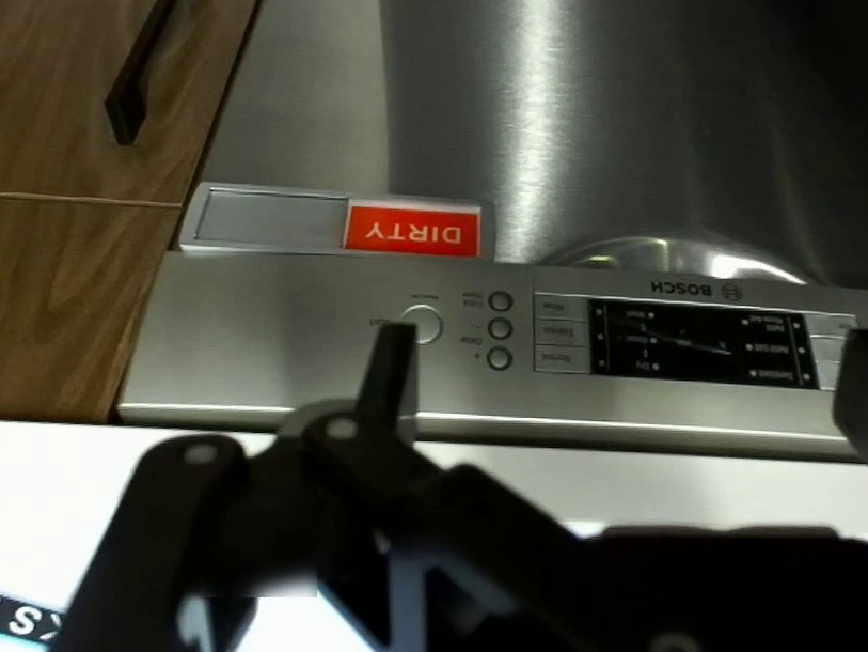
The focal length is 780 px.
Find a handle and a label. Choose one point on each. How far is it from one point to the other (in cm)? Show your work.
Handle: at (124, 103), depth ≈ 50.1 cm
Label: at (399, 228), depth ≈ 45.6 cm
Gap across the image ≈ 19.8 cm
Depth gap = 50.1 - 45.6 = 4.5 cm
Distance = sqrt(gap across the image^2 + depth gap^2) = sqrt(19.8^2 + 4.5^2) = 20.3 cm
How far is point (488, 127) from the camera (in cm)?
52.4
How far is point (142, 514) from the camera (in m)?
0.094
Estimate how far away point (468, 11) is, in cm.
61.4
